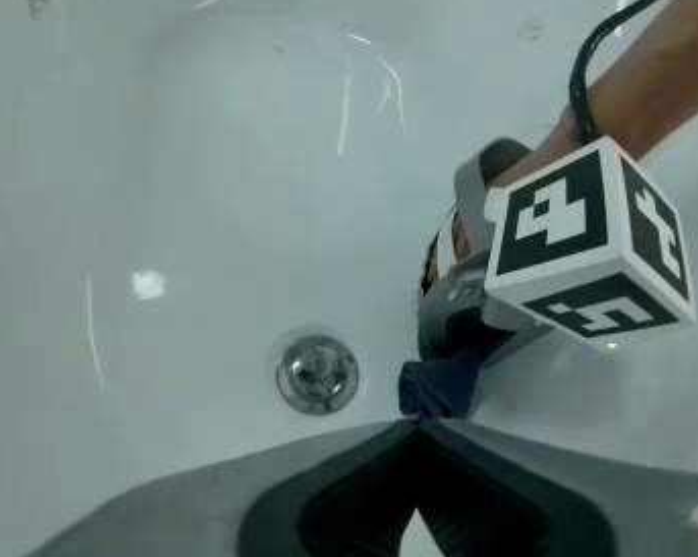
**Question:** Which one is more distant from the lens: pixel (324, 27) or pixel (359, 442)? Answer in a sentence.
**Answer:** Checking pixel (324, 27) against pixel (359, 442), the farther from the camera turns out to be pixel (324, 27).

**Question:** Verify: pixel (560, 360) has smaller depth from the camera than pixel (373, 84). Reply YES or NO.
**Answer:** YES

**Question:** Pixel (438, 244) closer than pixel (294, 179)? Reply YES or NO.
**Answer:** YES

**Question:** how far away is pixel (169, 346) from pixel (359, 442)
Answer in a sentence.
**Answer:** Taking depth into account, pixel (359, 442) and pixel (169, 346) are 219 mm apart.

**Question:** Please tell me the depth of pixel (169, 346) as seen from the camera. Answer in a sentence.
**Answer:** The distance between the camera and pixel (169, 346) comes out to 246 mm.

